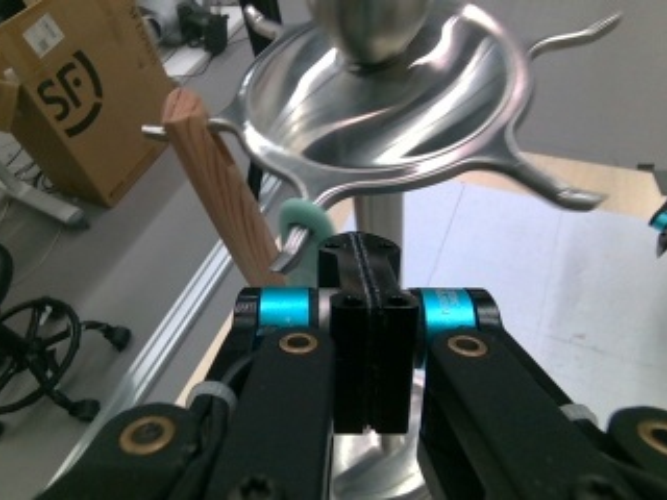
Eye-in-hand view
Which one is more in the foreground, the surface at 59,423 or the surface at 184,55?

The surface at 59,423.

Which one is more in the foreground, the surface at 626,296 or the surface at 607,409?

The surface at 607,409.

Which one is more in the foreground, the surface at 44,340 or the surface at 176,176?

The surface at 44,340.

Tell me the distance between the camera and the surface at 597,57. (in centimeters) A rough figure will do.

Roughly 179 cm.

